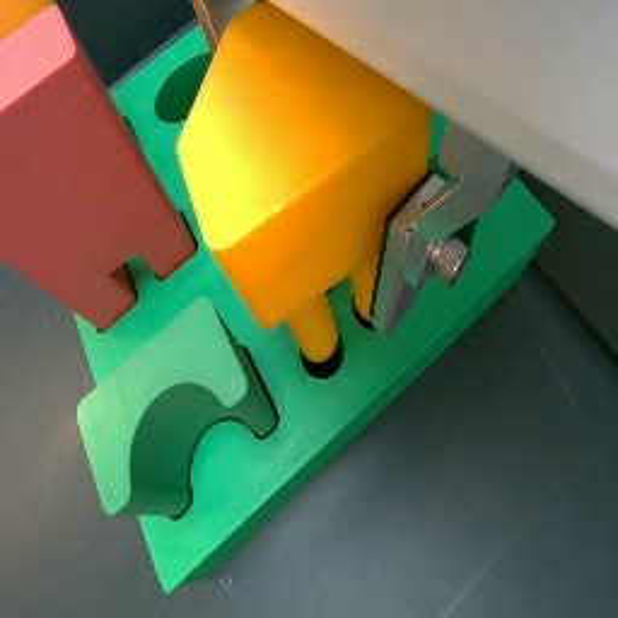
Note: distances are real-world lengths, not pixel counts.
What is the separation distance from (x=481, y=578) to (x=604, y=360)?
0.117 metres

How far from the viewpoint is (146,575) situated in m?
0.214

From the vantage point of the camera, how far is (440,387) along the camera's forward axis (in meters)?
0.222

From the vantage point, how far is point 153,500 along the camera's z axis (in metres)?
0.145

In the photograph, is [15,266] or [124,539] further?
[124,539]

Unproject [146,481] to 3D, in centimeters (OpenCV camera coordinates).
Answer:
(-5.8, 4.9, 14.0)

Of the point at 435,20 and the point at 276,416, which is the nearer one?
the point at 435,20

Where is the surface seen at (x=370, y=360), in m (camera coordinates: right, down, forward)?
(0.033, 0.019, 0.181)

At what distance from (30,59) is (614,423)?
0.293 metres

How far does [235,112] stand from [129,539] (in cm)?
20.1

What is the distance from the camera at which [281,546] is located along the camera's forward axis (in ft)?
0.686

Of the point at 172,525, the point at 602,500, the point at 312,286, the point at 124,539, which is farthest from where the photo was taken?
the point at 124,539

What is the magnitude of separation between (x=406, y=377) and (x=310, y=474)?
64mm

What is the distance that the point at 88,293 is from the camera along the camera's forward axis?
0.605 feet

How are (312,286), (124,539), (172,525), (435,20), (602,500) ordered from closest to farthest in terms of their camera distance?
1. (435,20)
2. (312,286)
3. (172,525)
4. (602,500)
5. (124,539)

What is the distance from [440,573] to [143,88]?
0.946ft

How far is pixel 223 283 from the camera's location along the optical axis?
0.203 metres

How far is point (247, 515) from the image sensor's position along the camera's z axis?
0.554ft

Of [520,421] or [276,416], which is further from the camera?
[520,421]

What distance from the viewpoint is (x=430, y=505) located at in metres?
0.205

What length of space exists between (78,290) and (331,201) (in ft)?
0.452

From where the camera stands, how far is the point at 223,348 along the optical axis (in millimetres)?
139

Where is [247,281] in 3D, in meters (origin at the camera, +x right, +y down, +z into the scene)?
(-0.017, -0.006, 0.116)
